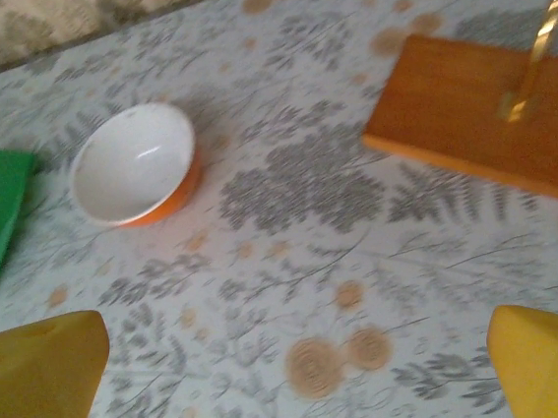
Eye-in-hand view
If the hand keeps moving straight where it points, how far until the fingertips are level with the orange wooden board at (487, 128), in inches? approx. 8.5 inches
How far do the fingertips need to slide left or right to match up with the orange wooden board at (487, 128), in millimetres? 152 millimetres right
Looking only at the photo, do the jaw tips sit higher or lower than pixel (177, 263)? lower
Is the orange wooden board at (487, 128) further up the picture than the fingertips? yes
